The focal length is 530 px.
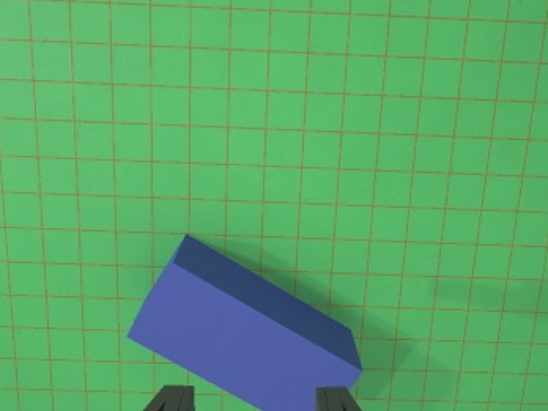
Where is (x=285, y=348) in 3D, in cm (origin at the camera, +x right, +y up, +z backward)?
(0.4, -5.1, -19.3)

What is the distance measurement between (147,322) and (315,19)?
123 millimetres

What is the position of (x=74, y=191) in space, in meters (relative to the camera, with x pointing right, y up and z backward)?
(-0.077, 0.006, -0.206)

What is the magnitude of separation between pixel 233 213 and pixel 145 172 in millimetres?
37

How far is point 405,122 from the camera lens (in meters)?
0.20

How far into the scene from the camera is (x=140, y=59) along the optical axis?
0.19 metres

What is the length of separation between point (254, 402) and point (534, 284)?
122 mm

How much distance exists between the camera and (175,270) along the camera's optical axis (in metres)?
0.18

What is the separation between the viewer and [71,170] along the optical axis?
20.4cm

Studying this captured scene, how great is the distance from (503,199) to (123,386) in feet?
0.57

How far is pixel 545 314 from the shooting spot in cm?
22.3

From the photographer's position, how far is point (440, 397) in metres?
0.23

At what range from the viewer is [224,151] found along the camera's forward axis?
0.20 meters

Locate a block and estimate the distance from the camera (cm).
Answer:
[244, 334], 19.1 cm

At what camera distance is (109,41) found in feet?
0.62
